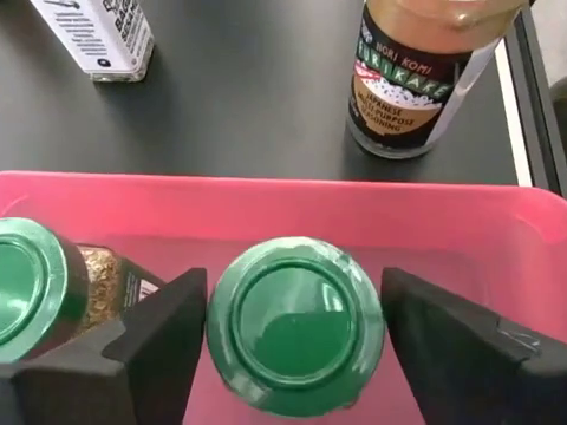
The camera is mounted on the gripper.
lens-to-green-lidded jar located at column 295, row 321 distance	8.7 centimeters
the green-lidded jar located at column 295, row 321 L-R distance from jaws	0.2 centimeters to the left
